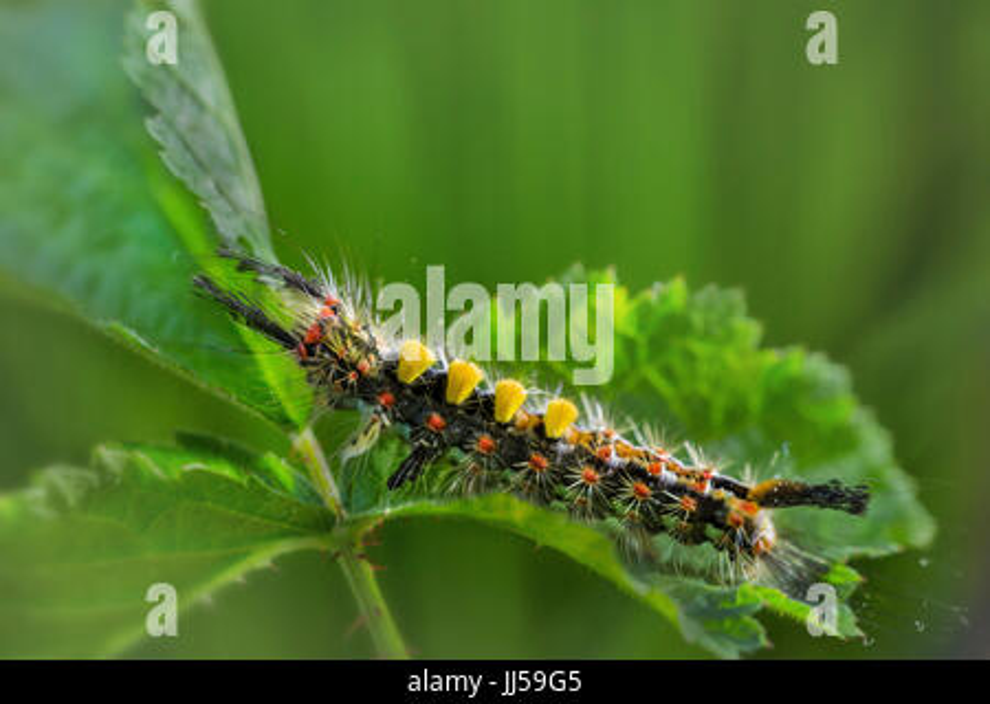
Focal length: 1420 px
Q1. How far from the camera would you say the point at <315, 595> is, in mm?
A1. 81

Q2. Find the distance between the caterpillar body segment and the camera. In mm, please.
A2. 69

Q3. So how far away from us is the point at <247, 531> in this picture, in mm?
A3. 60

